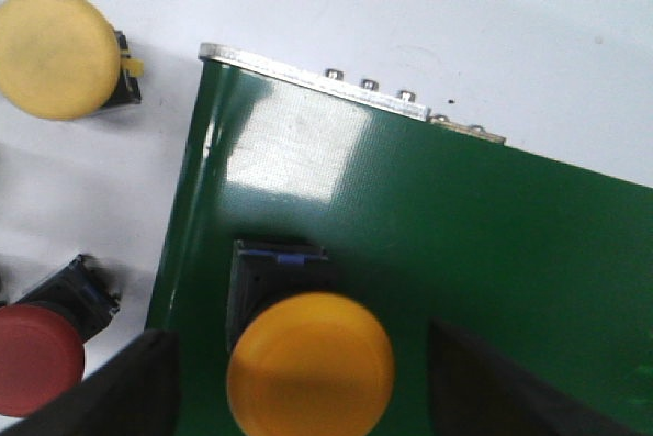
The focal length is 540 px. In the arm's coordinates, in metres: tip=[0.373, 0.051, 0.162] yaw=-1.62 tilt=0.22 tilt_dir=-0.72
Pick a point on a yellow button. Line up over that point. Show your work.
Yellow button: pixel (310, 381)
Where the gripper would land: (297, 384)
Offset right in the picture ≈ 0.003 m
Offset up in the picture ≈ 0.001 m
Picture right, in the arm's axes = (cos(yaw), sin(yaw)) = (cos(-1.62), sin(-1.62)) = (-0.049, -0.999)
Picture up, in the arm's axes = (-sin(yaw), cos(yaw)) = (0.999, -0.049)
Move = offset right * picture right + offset up * picture up = 0.003 * (-0.049, -0.999) + 0.001 * (0.999, -0.049) = (0.001, -0.003) m
Goal = tip + move = (0.373, 0.051) + (0.001, -0.003) = (0.374, 0.048) m
Length of the move = sqrt(0.001^2 + (-0.003)^2) = 0.003 m
Lined up to begin with (within 0.02 m)? 0.003 < 0.02, so yes
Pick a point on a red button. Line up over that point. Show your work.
Red button: pixel (22, 354)
Where the gripper would land: (297, 384)
Offset right in the picture ≈ -0.079 m
Offset up in the picture ≈ -0.018 m (as if seen from straight overhead; perspective puts the point's pixel above the landing spot)
Picture right, in the arm's axes = (cos(yaw), sin(yaw)) = (cos(-1.62), sin(-1.62)) = (-0.049, -0.999)
Picture up, in the arm's axes = (-sin(yaw), cos(yaw)) = (0.999, -0.049)
Move = offset right * picture right + offset up * picture up = -0.079 * (-0.049, -0.999) + (-0.018) * (0.999, -0.049) = (-0.014, 0.080) m
Goal = tip + move = (0.373, 0.051) + (-0.014, 0.080) = (0.359, 0.131) m
Length of the move = sqrt((-0.014)^2 + 0.080^2) = 0.081 m
Lined up to begin with (within 0.02 m)? 0.081 >= 0.02, so no
